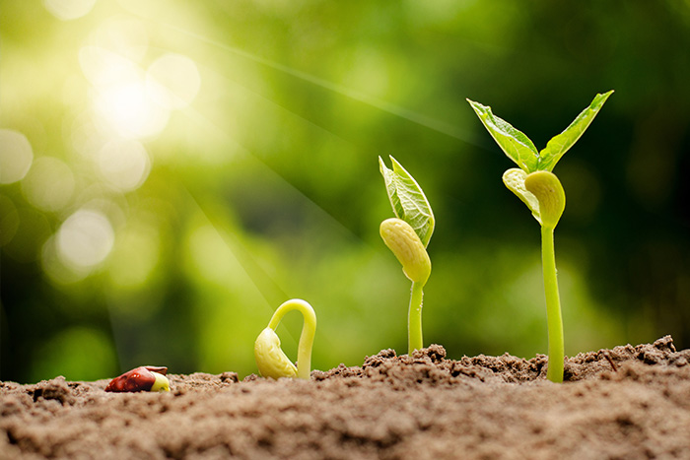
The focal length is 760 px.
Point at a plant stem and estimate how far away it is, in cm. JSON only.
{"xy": [551, 306], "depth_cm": 20.0}
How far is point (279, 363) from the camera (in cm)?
20.8
